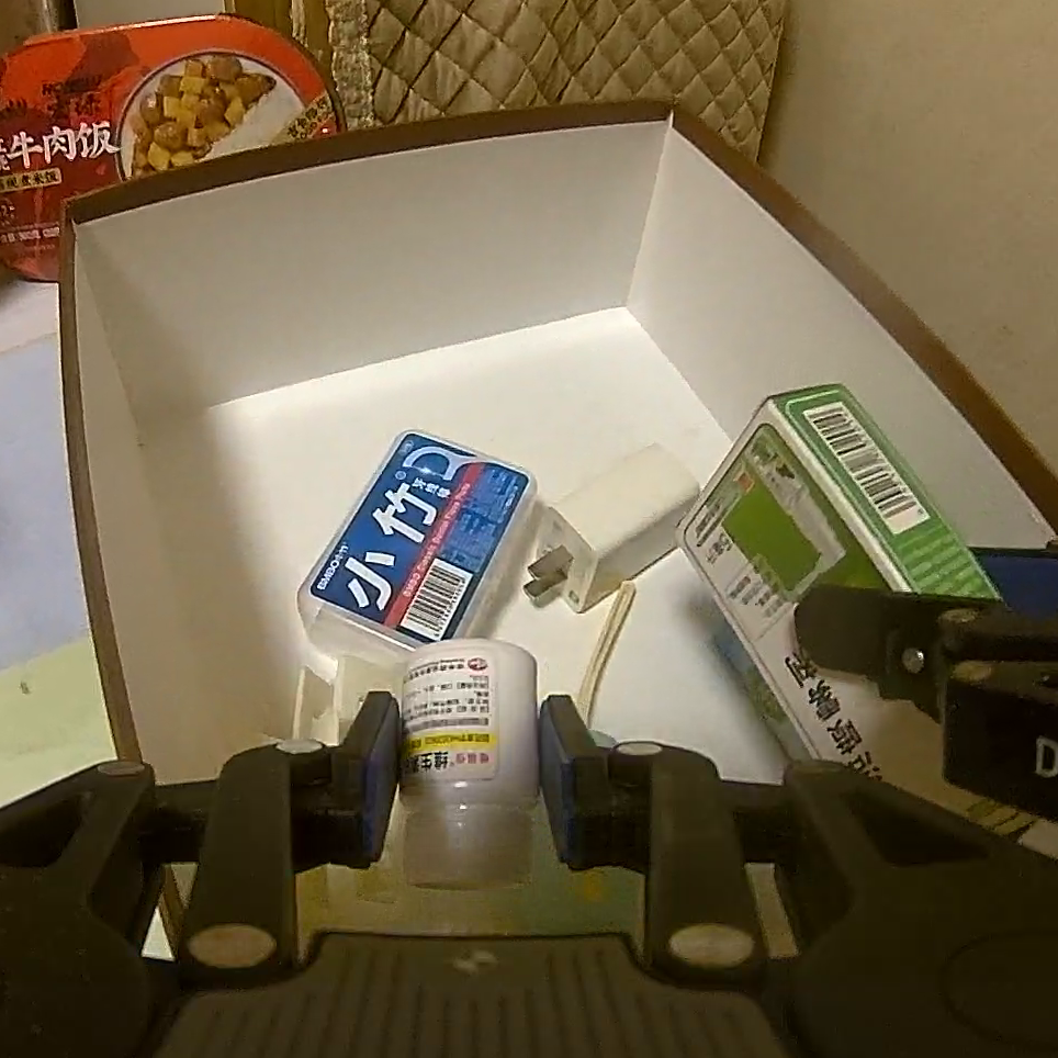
The white box located at x=364, y=299, compared to the white charger, appears on the left side in the image.
Horizontal move in the image needed to bring the white charger to the blue-labelled case located at x=418, y=551: left.
Pushing the white box located at x=364, y=299 to the small white bottle moves it, in depth from the camera, closer
In this shot, the vertical image direction of the white box located at x=364, y=299 with respect to the white charger is up.
the location of the white charger located at x=623, y=524 relative to the small white bottle located at x=465, y=732, in camera left/right, up/down, forward/back: 5.0cm to the right, 3.4cm up and 12.8cm forward
the small white bottle is the destination; in depth from the camera, the blue-labelled case located at x=418, y=551 goes closer
